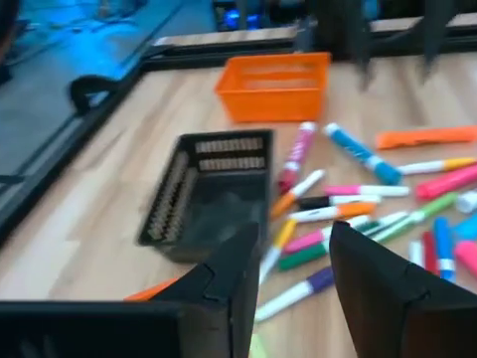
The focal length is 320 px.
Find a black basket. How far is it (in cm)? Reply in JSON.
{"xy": [211, 199], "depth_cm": 36.8}
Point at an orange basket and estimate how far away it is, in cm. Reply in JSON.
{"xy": [275, 78], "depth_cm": 52.0}
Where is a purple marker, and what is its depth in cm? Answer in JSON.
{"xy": [319, 281], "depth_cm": 27.3}
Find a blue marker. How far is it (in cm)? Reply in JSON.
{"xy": [390, 177], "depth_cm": 34.3}
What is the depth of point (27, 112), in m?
2.509
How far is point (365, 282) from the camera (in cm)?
7.7
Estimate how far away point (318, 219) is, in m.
0.326
